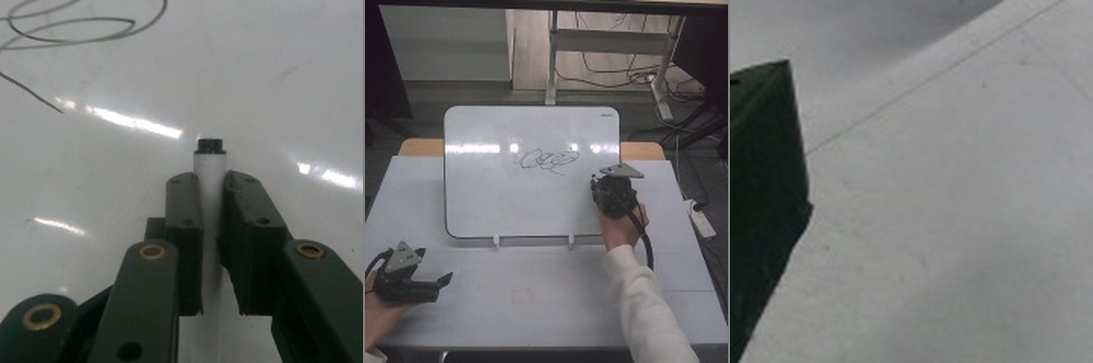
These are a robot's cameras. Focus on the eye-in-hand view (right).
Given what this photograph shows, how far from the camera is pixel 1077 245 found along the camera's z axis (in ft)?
0.473

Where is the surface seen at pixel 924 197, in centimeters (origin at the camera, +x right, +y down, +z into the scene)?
(0.4, 0.4, 15.7)

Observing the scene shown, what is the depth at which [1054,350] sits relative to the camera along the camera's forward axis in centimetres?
13.4

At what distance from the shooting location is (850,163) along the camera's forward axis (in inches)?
6.49

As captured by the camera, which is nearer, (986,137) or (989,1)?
(986,137)

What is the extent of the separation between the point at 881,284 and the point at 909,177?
29mm

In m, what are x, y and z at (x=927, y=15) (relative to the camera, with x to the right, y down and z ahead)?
(0.005, -0.050, 0.184)

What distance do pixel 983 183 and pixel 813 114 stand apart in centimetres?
5.1

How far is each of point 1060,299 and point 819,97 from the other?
0.086m

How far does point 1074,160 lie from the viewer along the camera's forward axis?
0.507 feet

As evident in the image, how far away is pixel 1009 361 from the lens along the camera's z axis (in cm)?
13.5

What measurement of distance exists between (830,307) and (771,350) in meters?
0.015

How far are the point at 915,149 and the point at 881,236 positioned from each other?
0.025 meters

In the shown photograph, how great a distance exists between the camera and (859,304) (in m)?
0.147

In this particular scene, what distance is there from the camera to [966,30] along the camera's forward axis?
7.06 inches

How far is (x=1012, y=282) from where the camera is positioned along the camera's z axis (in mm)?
143

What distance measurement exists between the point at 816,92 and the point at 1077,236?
3.25 inches

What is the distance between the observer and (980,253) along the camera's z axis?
0.484 feet

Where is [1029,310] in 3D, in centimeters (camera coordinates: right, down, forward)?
(2.7, 2.9, 13.9)
